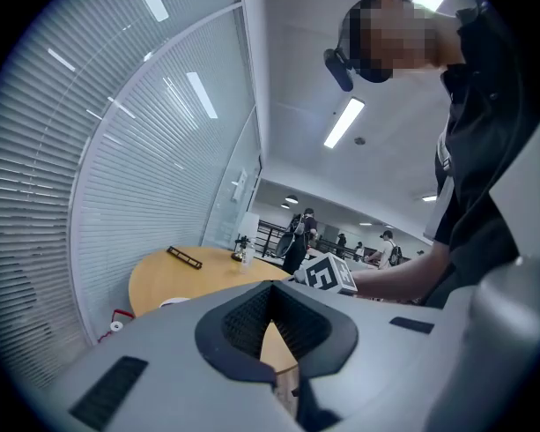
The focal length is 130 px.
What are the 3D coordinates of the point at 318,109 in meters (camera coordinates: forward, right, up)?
(2.015, 0.911, 1.997)

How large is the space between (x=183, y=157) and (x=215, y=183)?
1.743ft

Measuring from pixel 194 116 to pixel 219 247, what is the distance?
1.712 m

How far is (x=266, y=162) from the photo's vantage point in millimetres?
3477

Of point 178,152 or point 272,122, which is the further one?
point 272,122

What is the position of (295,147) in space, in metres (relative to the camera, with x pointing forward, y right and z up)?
(3.281, 0.683, 1.828)

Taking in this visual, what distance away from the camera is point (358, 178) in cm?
357.9

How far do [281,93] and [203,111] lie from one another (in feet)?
6.521

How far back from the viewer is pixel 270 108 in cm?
198.2

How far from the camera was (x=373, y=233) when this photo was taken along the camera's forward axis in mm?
4586

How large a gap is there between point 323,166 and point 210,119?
11.673 ft

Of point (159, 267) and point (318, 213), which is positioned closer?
point (159, 267)

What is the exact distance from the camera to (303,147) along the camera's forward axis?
3181mm

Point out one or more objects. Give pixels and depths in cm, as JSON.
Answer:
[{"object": "long ceiling lamp", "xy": [345, 122], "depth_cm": 160.8}]

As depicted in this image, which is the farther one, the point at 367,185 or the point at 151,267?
the point at 367,185

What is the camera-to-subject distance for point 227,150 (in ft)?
4.013

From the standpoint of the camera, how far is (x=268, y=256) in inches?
147.54

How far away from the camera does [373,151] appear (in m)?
2.435
